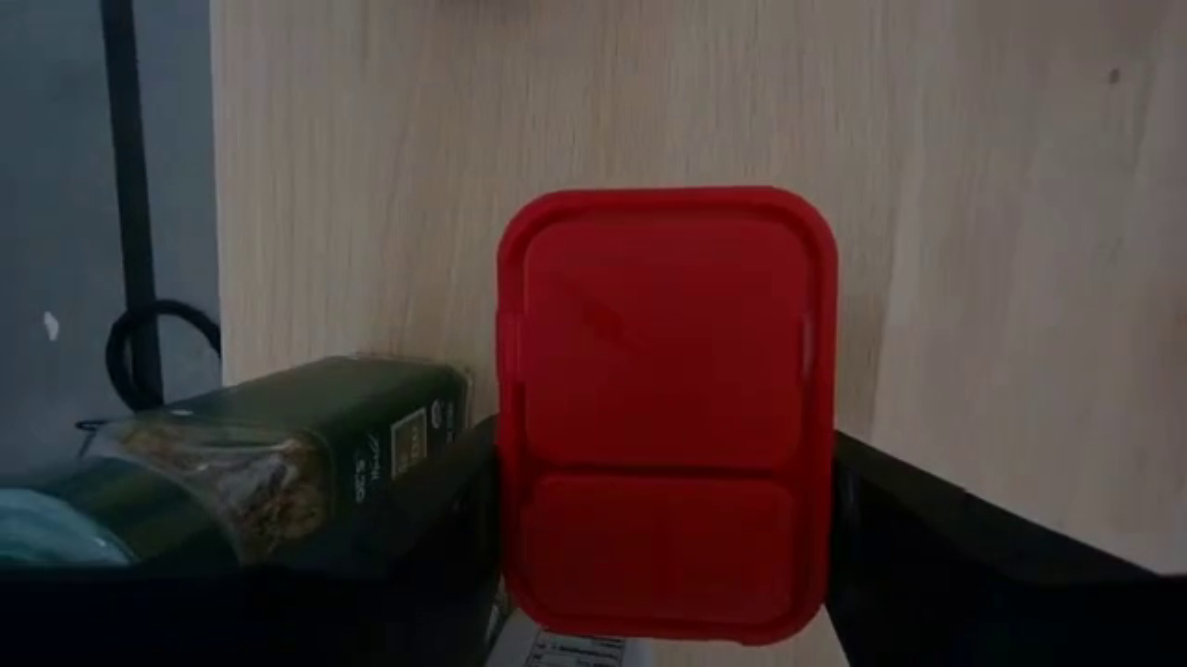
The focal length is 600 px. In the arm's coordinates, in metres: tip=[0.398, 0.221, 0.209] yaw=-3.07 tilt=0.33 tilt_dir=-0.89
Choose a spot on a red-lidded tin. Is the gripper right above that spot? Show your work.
Red-lidded tin: at (663, 412)
Going straight down, the gripper lands at: (653, 444)
Offset right in the picture ≈ 0.005 m
Offset up in the picture ≈ 0.012 m
Picture right, in the arm's axes = (cos(yaw), sin(yaw)) = (cos(-3.07), sin(-3.07)) = (-0.997, -0.072)
Picture up, in the arm's axes = (-sin(yaw), cos(yaw)) = (0.072, -0.997)
Move = offset right · picture right + offset up · picture up = 0.005 · (-0.997, -0.072) + 0.012 · (0.072, -0.997) = (-0.004, -0.012) m
New position = tip + move = (0.398, 0.221) + (-0.004, -0.012) = (0.394, 0.209) m
Distance to move = √((-0.004)² + (-0.012)²) = 0.013 m
Lined up (within 0.02 m)? 0.013 < 0.02, so yes
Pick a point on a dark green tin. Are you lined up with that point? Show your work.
Dark green tin: at (353, 445)
Going straight down, the gripper lands at: (653, 444)
Offset right in the picture ≈ -0.052 m
Offset up in the picture ≈ 0.001 m
Picture right, in the arm's axes = (cos(yaw), sin(yaw)) = (cos(-3.07), sin(-3.07)) = (-0.997, -0.072)
Picture up, in the arm's axes = (-sin(yaw), cos(yaw)) = (0.072, -0.997)
Move = offset right · picture right + offset up · picture up = -0.052 · (-0.997, -0.072) + 0.001 · (0.072, -0.997) = (0.052, 0.003) m
New position = tip + move = (0.398, 0.221) + (0.052, 0.003) = (0.450, 0.224) m
Distance to move = √(0.052² + 0.003²) = 0.052 m
Lined up (within 0.02 m)? 0.052 ≥ 0.02, so no
